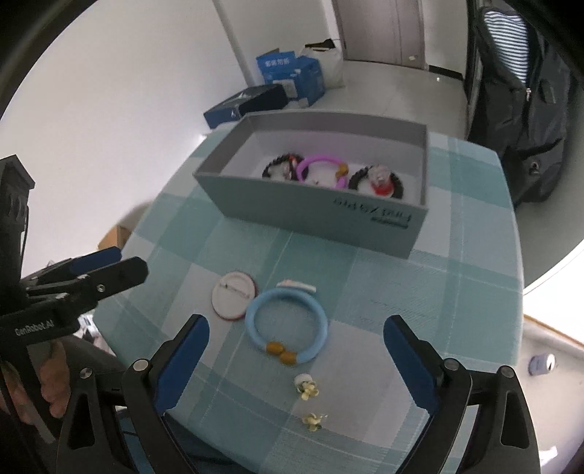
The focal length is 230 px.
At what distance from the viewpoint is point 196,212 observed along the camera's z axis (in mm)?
239

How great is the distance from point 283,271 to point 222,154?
0.13 metres

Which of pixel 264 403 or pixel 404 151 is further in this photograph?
pixel 404 151

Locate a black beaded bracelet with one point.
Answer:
(279, 164)

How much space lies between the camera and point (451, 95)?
1045 millimetres

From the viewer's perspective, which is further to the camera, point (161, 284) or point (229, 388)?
point (161, 284)

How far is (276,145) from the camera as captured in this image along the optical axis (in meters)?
0.23

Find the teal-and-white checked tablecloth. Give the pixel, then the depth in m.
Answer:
[438, 292], 0.140 m

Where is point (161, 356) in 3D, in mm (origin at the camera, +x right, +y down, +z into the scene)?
(-53, 40, 68)

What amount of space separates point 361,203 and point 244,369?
14.0 centimetres

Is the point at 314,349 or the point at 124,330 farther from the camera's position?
the point at 124,330

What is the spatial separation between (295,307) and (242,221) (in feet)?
0.33

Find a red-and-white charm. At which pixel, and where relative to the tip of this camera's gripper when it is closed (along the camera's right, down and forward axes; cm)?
(378, 181), offset (6.9, -10.0, 5.3)

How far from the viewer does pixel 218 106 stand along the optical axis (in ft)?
2.89

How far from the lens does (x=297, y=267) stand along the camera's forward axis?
17.8cm

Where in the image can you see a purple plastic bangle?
(321, 170)

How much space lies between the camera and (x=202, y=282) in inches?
7.57

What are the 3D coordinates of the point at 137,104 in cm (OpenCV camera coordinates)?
(-66.4, -61.1, 59.1)

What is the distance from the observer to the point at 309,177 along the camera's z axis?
0.22m

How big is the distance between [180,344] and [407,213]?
131 millimetres

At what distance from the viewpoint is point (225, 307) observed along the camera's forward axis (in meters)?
0.17

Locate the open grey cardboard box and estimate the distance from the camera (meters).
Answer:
(314,204), 0.146 meters
